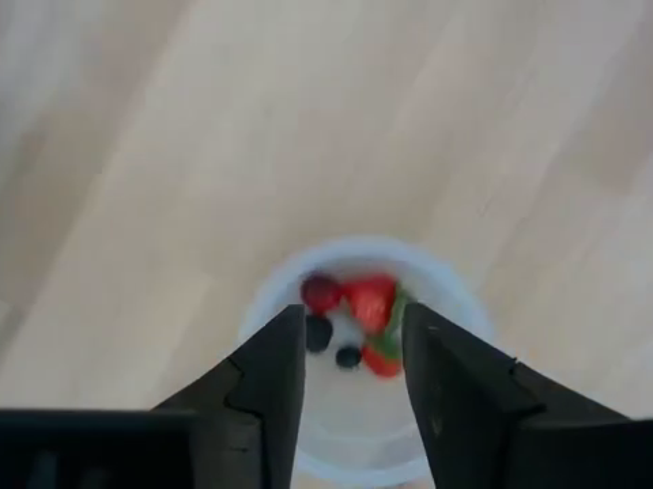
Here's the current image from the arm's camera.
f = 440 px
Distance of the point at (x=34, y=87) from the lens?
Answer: Measured from the camera, the point at (x=34, y=87) is 26.3 centimeters away.
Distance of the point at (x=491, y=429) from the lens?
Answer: Measured from the camera, the point at (x=491, y=429) is 6.3 centimeters away.
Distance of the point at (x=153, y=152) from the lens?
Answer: Measured from the camera, the point at (x=153, y=152) is 26.5 centimeters away.
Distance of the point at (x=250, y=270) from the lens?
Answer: Measured from the camera, the point at (x=250, y=270) is 26.8 centimeters away.
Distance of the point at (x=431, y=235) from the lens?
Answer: Measured from the camera, the point at (x=431, y=235) is 26.7 centimeters away.
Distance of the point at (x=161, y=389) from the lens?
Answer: Measured from the camera, the point at (x=161, y=389) is 27.0 centimeters away.
